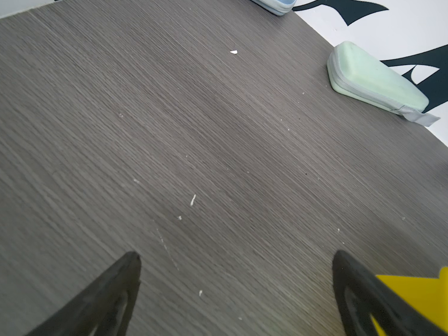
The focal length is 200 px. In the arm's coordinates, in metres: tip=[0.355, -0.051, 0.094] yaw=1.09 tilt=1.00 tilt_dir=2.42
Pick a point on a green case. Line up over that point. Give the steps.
Green case: pixel (373, 80)
Going straight down, the gripper lands at: (192, 267)
Gap right in the picture ≈ 0.257 m
Gap up in the picture ≈ 0.239 m
Picture right, in the arm's axes = (cos(yaw), sin(yaw)) = (cos(1.09), sin(1.09)) = (0.462, 0.887)
Picture up, in the arm's axes = (-sin(yaw), cos(yaw)) = (-0.887, 0.462)
Move = gap right × picture right + gap up × picture up = 0.257 × (0.462, 0.887) + 0.239 × (-0.887, 0.462) = (-0.093, 0.338) m
Goal = tip + move = (0.355, -0.051) + (-0.093, 0.338) = (0.262, 0.287) m
Length of the move = √((-0.093)² + 0.338²) = 0.351 m
Already lined up (within 0.02 m)? 0.351 ≥ 0.02, so no
